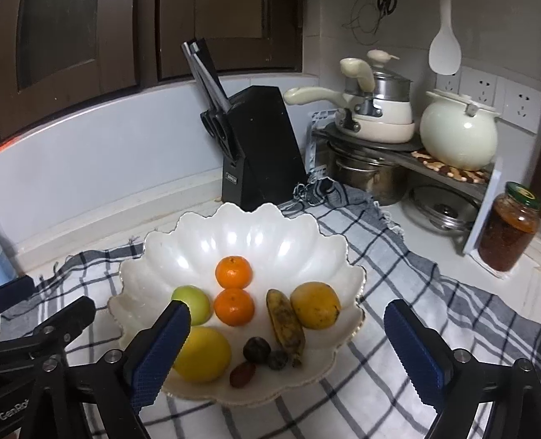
Operator: Give me the depth of the white scalloped bowl @ 242,230.
Options: 377 millimeters | 137 millimeters | 626 millimeters | 227 millimeters
Robot: 377 millimeters
Operator: Distance of the banana @ 285,326 from the lens?
Options: 35 millimeters | 68 millimeters | 250 millimeters | 130 millimeters
Robot: 250 millimeters
Operator: Does the gap between the lens and the yellow-orange fruit @ 315,304 exceed 570 millimeters?
Options: Yes | No
Robot: No
Operator: For this image, is the camera closer to the reddish fruit @ 242,374 or not, when compared with the white kettle @ 458,134?
Options: Yes | No
Robot: Yes
Operator: depth of the large yellow fruit @ 202,353
Options: 111 millimeters | 62 millimeters | 198 millimeters
Robot: 198 millimeters
Operator: Length of the straight line joining the reddish fruit @ 242,374 and the white kettle @ 458,134?
Options: 287 millimeters | 462 millimeters | 1194 millimeters | 743 millimeters
Robot: 462 millimeters
